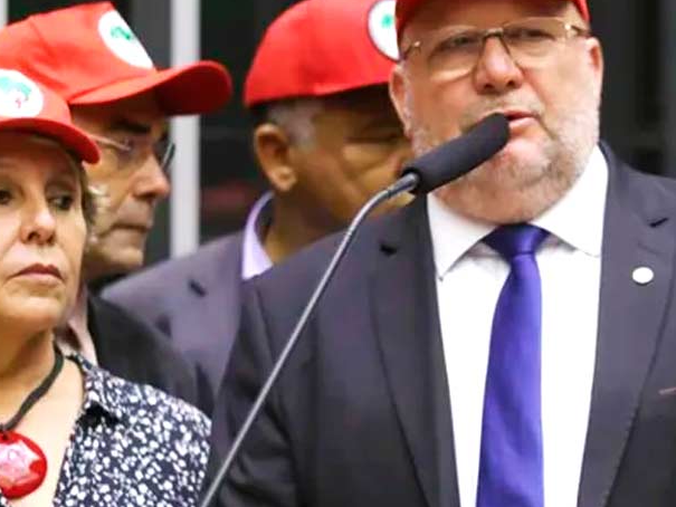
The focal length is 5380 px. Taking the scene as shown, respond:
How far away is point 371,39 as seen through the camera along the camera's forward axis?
11193mm

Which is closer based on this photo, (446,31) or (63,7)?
(446,31)

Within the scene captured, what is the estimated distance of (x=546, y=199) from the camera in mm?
7634

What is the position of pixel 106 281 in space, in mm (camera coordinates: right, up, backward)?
(-643, -79, -14960)

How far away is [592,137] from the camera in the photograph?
780 cm

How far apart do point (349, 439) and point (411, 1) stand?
2.52ft

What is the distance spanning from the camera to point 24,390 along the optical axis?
853 cm

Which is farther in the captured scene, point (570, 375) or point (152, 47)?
point (152, 47)

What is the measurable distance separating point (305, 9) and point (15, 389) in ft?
10.3

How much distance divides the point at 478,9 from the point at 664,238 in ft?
1.46

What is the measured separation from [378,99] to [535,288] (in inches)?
145

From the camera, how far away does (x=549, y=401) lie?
7.39m

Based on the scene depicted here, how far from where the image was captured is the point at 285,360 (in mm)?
6697

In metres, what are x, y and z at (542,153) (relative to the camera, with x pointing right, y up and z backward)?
(0.29, 0.14, -7.61)

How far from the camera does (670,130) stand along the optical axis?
16.4m

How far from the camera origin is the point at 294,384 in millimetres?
7596

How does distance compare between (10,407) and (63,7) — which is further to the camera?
(63,7)

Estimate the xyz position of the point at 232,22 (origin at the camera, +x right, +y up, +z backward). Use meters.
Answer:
(-0.30, 0.66, -15.47)

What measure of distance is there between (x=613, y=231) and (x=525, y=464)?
1.69 ft

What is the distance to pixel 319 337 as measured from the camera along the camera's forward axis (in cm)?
766

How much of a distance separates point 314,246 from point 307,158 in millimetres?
3294
